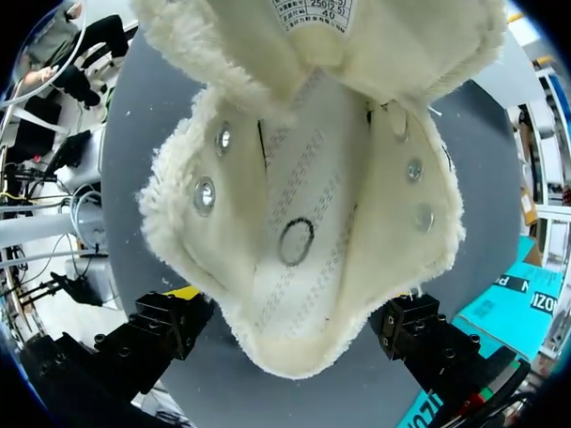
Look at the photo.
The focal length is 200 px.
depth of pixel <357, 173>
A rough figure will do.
Its depth is about 13 centimetres.
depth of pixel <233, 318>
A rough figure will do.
Its depth is about 8 centimetres.
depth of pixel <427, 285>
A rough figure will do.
Its depth is about 16 centimetres.
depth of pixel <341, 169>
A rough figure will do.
Its depth is about 13 centimetres.
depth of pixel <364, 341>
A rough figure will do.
Its depth is about 15 centimetres.
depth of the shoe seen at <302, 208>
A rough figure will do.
Its depth is about 13 centimetres.
